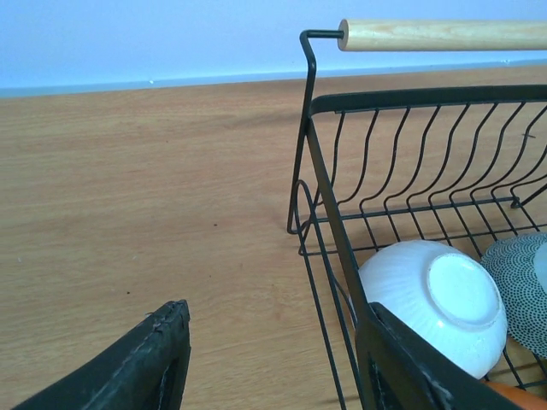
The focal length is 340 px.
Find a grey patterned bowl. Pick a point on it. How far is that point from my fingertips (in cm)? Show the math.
Where the fingertips would meet: pixel (273, 321), depth ≈ 9.5 cm
Grey patterned bowl: pixel (515, 260), depth ≈ 28.6 cm
Forward = object depth − fingertip depth = 28.6 − 9.5 = 19.1 cm
Right of the fingertips ≈ 21.1 cm
Down from the fingertips ≈ 1.7 cm
Straight-line distance = √(forward² + right² + down²) = √(19.1² + 21.1² + 1.7²) = 28.5 cm
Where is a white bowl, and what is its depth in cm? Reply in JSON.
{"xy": [441, 292], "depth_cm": 23.7}
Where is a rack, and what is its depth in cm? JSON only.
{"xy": [433, 164], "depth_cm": 42.0}
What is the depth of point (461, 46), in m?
0.22
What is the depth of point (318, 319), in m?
0.30
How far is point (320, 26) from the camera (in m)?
0.47
